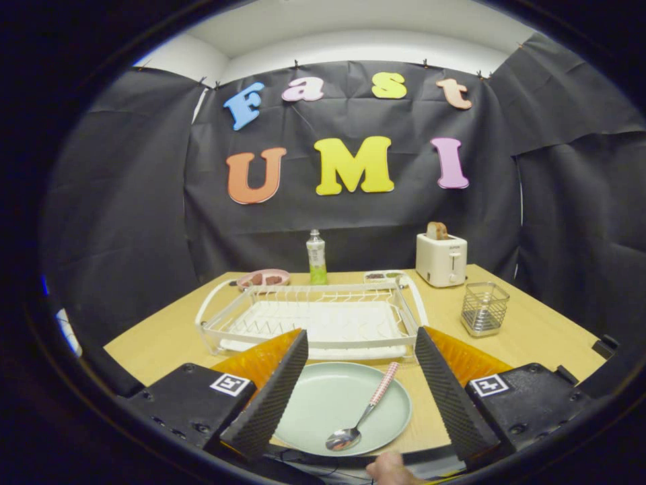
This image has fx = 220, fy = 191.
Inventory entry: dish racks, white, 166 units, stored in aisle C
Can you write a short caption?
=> A gripper reaches over a table of kitchen items beneath colorful letters on a black backdrop.
If I'm looking through this camera, how far away is the pink dish near x=264, y=277?
=> 83.8 centimeters.
Need the closer of the toaster near x=441, y=259 and pixel x=280, y=159 to the camera.
=> The toaster near x=441, y=259.
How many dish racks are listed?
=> 166 units
Which one is closer to the lens, the wooden table near x=535, y=331 or the bottle near x=315, y=256, in this image?
=> The wooden table.
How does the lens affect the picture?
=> The wide-angle lens bends straight lines and leaves dark, rounded edges around the view.
Depth to the white dish rack near x=312, y=319, please.
=> 47.1 centimeters.
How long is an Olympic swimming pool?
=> An Olympic swimming pool is 50 metres long.
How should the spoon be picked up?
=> Grip it gently by its patterned handle and lift it clear of the plate.
